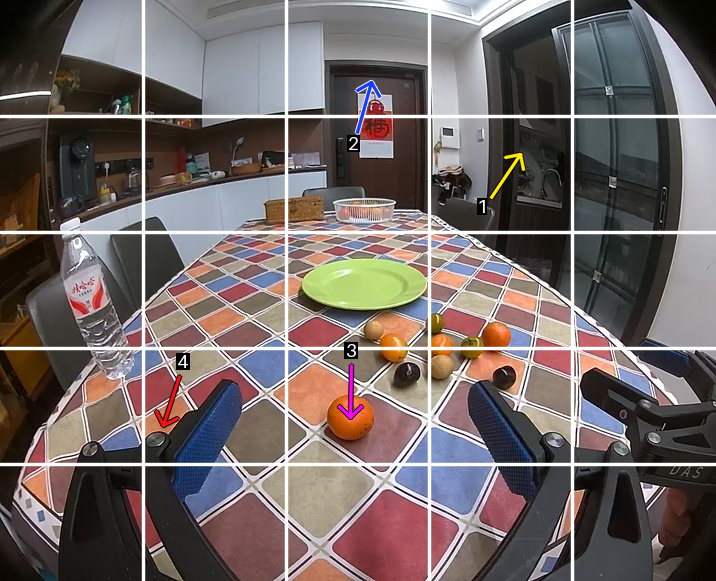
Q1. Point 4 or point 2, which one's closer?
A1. point 4

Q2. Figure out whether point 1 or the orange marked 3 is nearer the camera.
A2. orange marked 3

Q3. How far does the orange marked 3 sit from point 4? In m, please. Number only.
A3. 0.20

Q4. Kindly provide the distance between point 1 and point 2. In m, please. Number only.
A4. 1.67

